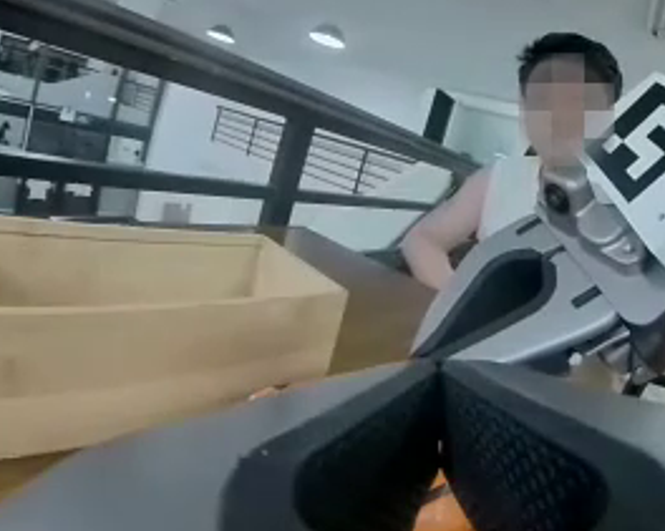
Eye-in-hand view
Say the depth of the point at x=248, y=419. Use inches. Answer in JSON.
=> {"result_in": 3.4}
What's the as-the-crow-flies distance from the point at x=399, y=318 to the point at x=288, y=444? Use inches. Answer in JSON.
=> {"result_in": 16.7}
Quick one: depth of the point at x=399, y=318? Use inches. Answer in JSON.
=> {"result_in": 19.3}
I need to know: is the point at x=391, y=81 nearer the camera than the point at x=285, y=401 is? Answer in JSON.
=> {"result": false}
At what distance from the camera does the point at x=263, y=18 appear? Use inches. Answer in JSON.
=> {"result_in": 199.5}
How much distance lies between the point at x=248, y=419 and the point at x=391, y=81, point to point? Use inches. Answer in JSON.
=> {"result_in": 210.1}
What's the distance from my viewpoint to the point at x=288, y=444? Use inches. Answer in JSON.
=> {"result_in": 3.0}
